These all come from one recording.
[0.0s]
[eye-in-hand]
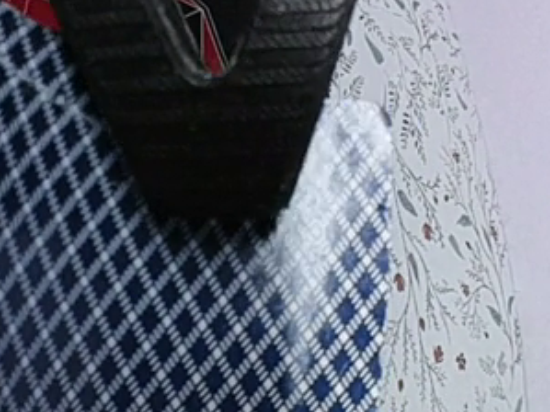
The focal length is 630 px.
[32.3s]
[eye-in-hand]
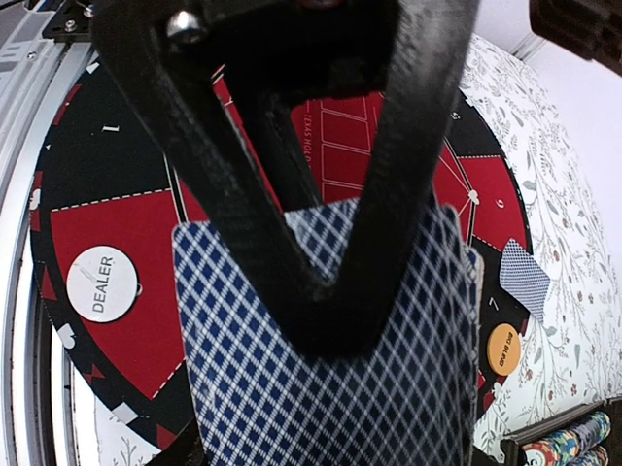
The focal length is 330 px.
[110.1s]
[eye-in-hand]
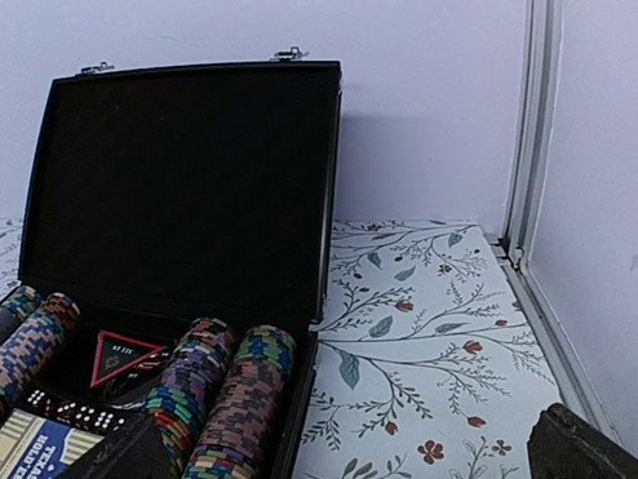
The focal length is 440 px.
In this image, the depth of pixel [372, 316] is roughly 37.1 cm.
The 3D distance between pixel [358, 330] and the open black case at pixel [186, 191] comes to 17.9 cm.
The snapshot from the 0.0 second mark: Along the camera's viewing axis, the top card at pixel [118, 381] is 5.8 cm out.
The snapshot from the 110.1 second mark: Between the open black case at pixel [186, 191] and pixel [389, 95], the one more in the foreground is the open black case at pixel [186, 191].
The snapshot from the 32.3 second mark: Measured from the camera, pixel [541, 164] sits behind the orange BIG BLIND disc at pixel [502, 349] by 15.1 cm.
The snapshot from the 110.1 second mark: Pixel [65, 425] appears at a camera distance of 23.2 cm.
